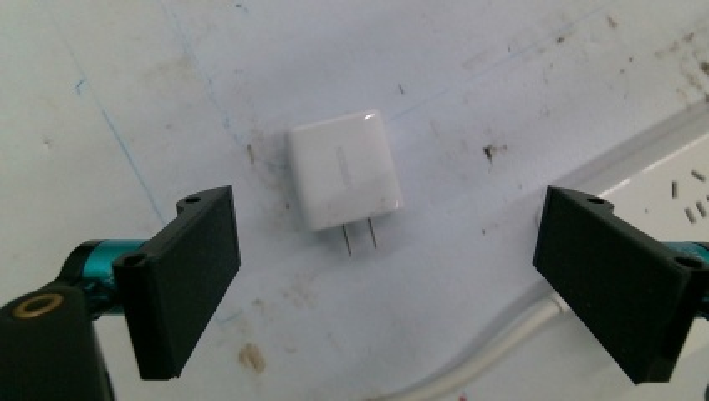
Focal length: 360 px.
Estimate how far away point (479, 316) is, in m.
0.190
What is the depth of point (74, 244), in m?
0.181
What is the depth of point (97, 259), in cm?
7.6
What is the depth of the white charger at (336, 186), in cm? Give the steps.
True span: about 4.9 cm
Edges: (298, 196), (395, 172)
Span in pixels = sqrt((395 - 298)^2 + (196 - 172)^2) = 100 px
Depth = focal length * true span / span in pixels = 360 * 4.9 / 100 = 17.6 cm
